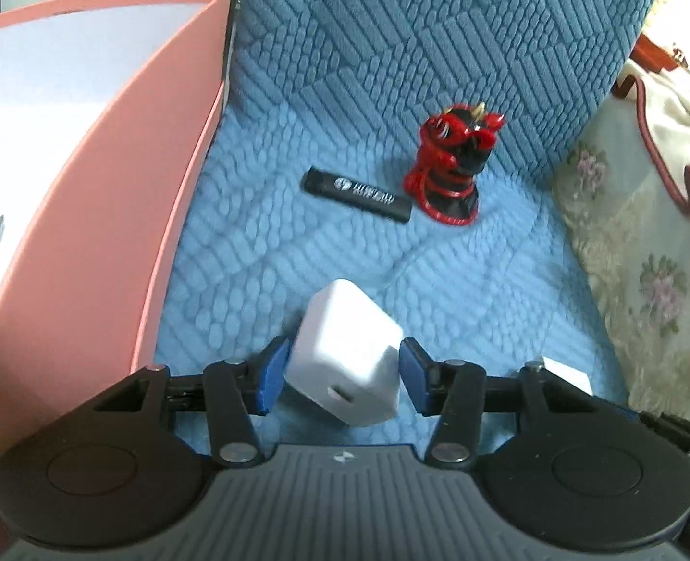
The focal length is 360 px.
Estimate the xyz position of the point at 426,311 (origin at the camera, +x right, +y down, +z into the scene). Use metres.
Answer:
(0.052, 0.020, 0.227)

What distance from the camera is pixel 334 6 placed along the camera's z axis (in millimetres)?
215

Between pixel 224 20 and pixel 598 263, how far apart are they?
1.290ft

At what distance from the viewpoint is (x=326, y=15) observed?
0.221m

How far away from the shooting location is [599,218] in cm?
29.4

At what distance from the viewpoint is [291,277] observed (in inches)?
8.39

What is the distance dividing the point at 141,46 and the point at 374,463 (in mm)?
321

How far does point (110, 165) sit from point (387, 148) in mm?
258

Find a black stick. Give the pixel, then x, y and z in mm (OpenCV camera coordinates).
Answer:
(356, 194), at (9, -62, 258)

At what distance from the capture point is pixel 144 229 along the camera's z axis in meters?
0.136

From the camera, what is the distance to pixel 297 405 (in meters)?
0.174

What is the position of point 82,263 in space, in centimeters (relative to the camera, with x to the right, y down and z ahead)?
(-7.5, -0.4, 8.3)

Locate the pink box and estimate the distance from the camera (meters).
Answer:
[121, 229], 0.111 meters

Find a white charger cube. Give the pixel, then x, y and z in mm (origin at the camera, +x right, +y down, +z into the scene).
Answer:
[346, 369], at (1, 33, 131)

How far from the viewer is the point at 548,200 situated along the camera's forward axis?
349mm

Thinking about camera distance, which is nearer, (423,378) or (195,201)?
(423,378)

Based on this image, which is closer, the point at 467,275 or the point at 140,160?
the point at 140,160

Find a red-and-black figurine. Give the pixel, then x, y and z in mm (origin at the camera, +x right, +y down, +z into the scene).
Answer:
(451,171), at (82, -82, 257)

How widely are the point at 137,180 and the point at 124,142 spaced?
0.021m

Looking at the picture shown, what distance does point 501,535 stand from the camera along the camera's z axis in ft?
0.131

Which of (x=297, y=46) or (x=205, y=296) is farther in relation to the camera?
(x=297, y=46)
